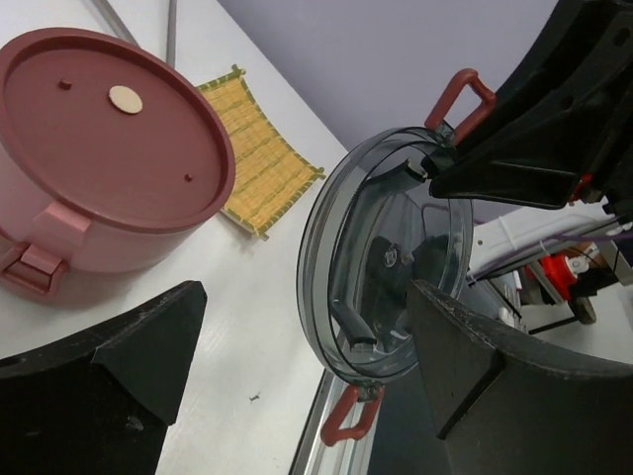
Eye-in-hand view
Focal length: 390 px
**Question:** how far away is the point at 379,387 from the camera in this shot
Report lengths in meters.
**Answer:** 0.21 m

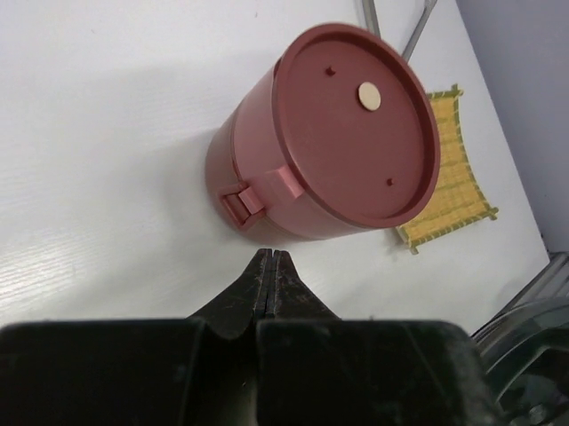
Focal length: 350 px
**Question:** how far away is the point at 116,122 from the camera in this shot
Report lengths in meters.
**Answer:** 0.31 m

